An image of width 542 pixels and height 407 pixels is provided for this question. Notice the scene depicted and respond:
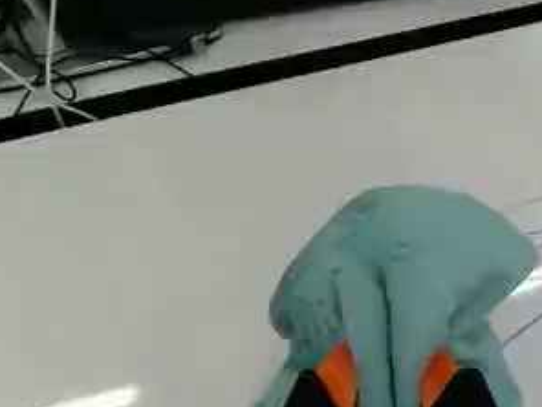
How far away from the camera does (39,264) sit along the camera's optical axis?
1.300 feet

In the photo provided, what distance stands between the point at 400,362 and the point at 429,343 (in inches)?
0.46

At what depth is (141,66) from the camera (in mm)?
523

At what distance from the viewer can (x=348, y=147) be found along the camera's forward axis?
0.410m

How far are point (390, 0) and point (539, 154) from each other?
0.268m

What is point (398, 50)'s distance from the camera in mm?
496

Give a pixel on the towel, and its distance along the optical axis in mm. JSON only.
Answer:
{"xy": [409, 255], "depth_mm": 136}

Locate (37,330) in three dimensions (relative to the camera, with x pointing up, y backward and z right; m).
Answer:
(-0.095, -0.358, -0.164)

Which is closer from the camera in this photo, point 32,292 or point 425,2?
point 32,292

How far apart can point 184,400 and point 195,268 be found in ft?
0.336

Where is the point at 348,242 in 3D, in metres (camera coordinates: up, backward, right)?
(-0.013, -0.148, 0.026)

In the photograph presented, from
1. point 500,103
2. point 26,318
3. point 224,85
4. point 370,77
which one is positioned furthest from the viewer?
point 224,85

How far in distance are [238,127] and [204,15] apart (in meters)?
0.152

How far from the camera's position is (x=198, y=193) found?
41.0 cm

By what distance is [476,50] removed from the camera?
1.504ft

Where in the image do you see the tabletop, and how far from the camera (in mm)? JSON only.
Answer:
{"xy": [26, 301], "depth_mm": 377}

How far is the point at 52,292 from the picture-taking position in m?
0.377

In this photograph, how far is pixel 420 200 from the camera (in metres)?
0.150
